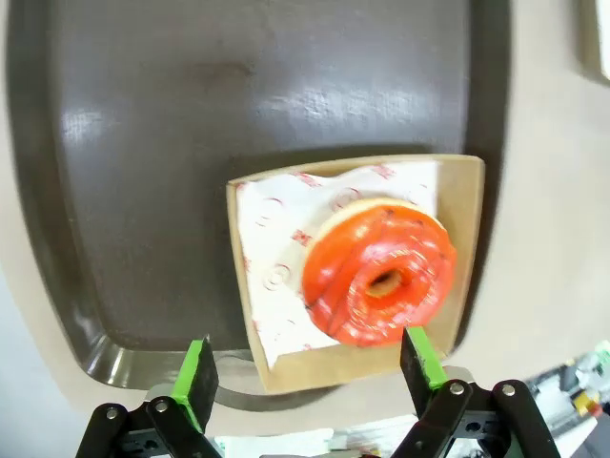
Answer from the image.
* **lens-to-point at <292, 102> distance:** 18 cm
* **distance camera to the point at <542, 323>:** 28 cm
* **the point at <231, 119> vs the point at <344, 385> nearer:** the point at <231, 119>
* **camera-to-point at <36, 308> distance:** 21 cm
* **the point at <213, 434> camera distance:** 28 cm
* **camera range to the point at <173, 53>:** 16 cm
